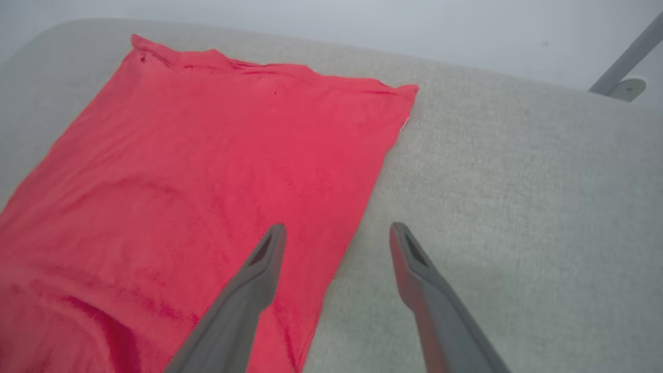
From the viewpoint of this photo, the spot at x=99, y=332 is 18.0cm away.
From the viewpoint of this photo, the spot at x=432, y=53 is 42.8cm away.
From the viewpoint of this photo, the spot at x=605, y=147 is 23.2cm away.
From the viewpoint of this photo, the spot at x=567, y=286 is 18.0cm away.
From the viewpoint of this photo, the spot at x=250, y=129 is 25.9cm away.
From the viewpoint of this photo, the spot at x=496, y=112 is 25.4cm away.
